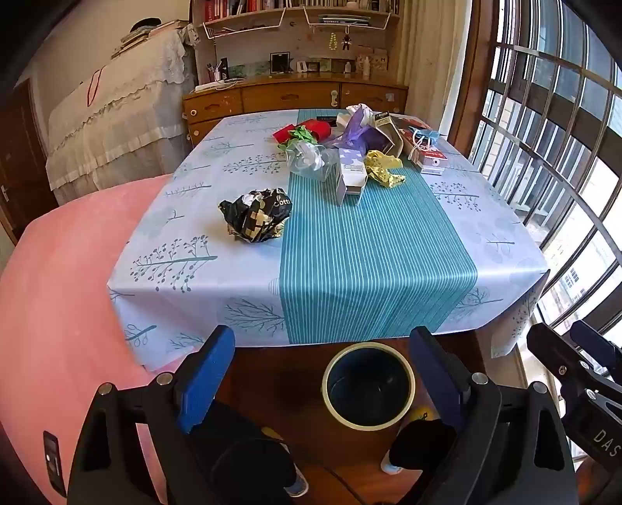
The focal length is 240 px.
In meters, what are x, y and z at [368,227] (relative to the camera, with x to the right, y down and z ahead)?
(0.048, -0.037, 0.230)

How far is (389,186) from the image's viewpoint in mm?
280

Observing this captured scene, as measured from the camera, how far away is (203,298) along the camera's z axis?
18.4 centimetres

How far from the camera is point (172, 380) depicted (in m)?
0.068

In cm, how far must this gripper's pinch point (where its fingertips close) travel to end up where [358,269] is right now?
7.8

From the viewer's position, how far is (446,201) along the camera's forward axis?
27.1 centimetres

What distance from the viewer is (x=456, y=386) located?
0.222 ft

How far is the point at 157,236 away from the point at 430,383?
11.08 inches

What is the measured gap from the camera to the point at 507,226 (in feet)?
0.811

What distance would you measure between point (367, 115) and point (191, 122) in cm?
109.7

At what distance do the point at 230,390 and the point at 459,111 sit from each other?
1.367 meters

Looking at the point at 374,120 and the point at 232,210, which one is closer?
the point at 232,210

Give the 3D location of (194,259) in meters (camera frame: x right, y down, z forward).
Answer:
(-0.116, -0.004, 0.199)

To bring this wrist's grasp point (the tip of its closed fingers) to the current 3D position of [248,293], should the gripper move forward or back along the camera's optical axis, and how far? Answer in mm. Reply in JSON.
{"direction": "forward", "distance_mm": 52}

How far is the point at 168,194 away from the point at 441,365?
1.189 feet

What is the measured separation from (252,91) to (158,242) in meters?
1.051

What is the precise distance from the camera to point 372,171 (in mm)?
291

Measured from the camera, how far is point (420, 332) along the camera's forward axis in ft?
0.337

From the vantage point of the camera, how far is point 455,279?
190 mm

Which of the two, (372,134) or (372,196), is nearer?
(372,196)

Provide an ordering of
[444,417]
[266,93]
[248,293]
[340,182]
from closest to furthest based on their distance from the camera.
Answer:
[444,417] < [248,293] < [340,182] < [266,93]

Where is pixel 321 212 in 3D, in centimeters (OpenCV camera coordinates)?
(0.2, -5.3, 24.3)

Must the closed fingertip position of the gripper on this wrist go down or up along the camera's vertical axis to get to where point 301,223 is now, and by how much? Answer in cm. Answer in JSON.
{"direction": "up", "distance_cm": 7.5}

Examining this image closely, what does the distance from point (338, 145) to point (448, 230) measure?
202mm

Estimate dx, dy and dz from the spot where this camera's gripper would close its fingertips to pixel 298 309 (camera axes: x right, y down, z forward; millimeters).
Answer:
(-18, 4, 66)

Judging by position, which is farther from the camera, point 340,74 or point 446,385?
point 340,74

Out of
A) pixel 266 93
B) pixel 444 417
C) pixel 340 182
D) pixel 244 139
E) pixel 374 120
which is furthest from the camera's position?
pixel 266 93
